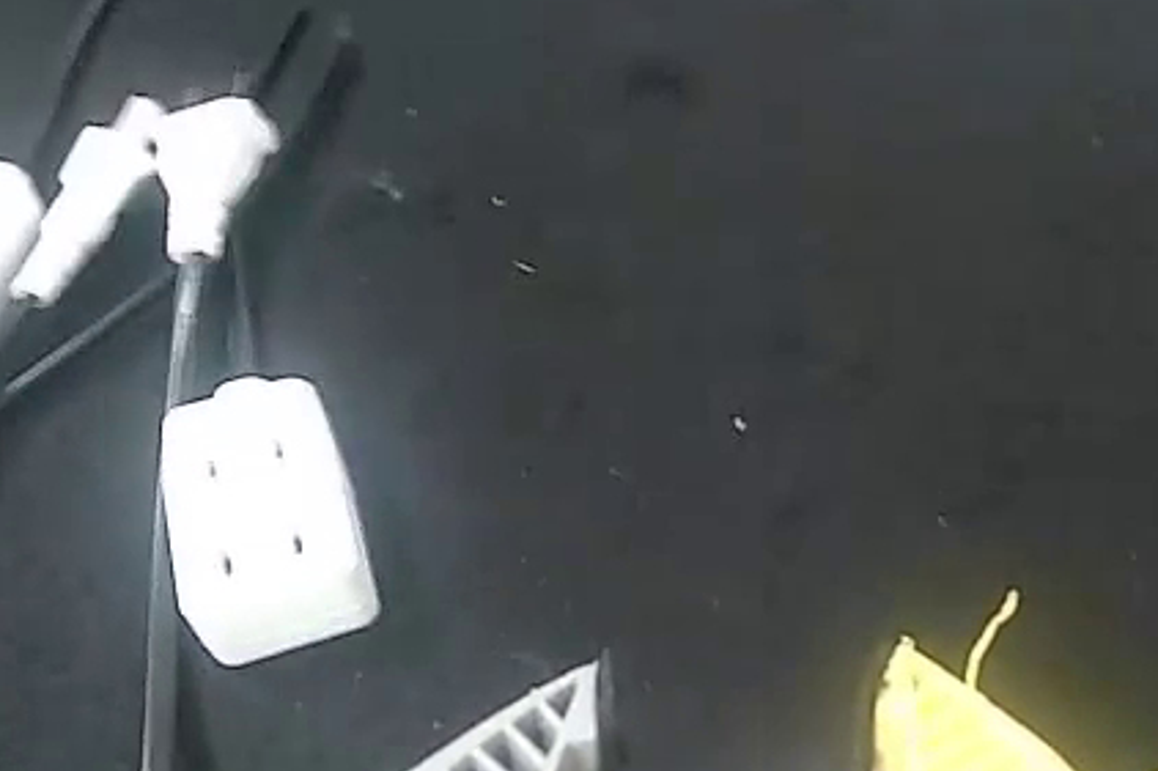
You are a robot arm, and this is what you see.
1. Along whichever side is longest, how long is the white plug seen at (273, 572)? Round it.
0.05 meters
